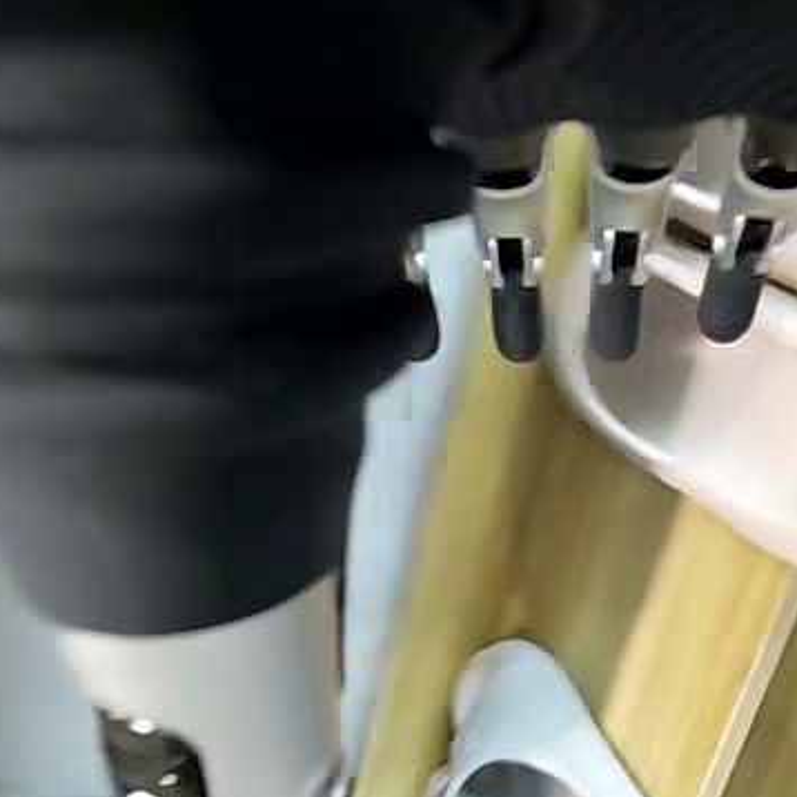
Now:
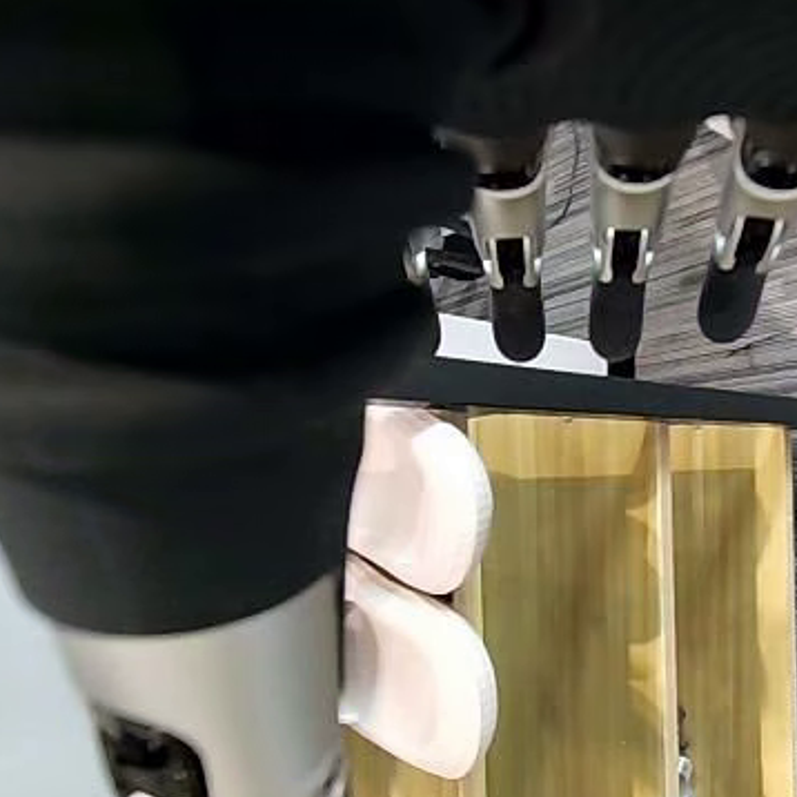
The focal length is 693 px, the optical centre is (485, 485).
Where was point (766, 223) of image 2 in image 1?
on the gripper
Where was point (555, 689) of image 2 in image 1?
out of view
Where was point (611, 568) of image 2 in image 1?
out of view
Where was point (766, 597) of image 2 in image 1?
out of view
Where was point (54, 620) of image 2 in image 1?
on the gripper
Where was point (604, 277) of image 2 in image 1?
on the gripper
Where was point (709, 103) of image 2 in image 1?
on the gripper
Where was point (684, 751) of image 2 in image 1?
out of view
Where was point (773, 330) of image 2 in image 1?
out of view
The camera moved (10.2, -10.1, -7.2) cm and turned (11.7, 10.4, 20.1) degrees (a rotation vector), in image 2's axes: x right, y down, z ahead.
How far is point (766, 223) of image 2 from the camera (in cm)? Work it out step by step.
Same point in image 1: it moves with the camera, so can't triangulate
Depth by eye ≈ 13.6 cm
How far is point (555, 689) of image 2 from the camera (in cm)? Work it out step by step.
Same point in image 1: out of view, so can't triangulate
Depth by eye ≈ 54.5 cm
